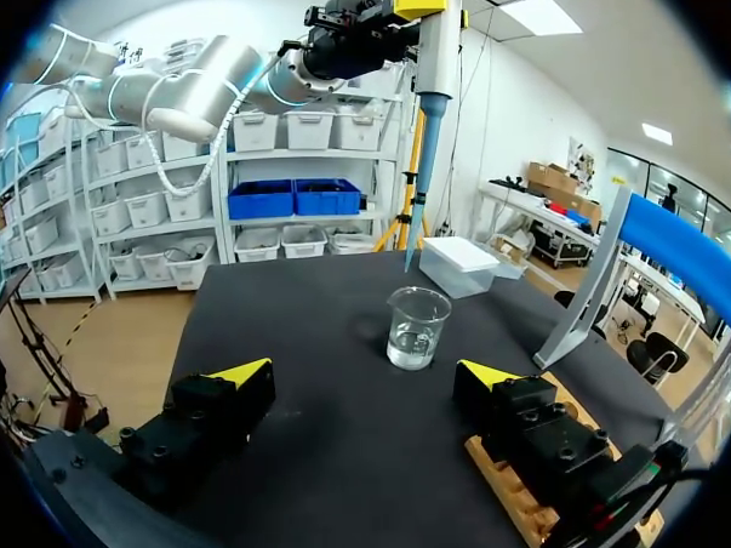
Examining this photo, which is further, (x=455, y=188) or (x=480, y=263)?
(x=455, y=188)

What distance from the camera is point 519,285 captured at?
49.0cm

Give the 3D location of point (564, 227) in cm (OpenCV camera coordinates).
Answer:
(144.1, -33.9, 142.0)

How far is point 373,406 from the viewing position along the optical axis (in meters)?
0.238

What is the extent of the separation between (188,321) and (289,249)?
138.0 cm

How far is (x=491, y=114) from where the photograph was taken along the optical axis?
2162mm

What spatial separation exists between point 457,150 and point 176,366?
8.890ft

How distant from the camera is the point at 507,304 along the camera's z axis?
422 millimetres

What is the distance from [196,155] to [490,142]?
2.777 meters

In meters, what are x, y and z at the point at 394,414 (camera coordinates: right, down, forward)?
(0.030, 0.143, 0.232)

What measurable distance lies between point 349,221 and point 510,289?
1.855m

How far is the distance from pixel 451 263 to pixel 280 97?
38.6 cm

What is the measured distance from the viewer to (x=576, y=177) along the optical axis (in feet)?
9.680

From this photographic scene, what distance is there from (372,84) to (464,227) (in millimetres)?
1952

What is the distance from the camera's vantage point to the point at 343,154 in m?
1.450

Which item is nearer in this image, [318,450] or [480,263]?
[318,450]

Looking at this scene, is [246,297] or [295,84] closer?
[295,84]

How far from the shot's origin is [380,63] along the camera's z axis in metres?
0.205

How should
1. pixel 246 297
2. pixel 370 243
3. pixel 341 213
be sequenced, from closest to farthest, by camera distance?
pixel 246 297, pixel 341 213, pixel 370 243

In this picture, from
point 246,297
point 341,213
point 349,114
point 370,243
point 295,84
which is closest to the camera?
point 295,84

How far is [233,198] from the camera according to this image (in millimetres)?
1338

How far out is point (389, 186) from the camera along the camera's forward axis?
211.0cm

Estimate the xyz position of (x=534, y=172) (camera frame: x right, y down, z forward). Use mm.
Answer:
(2095, -1260, 2495)
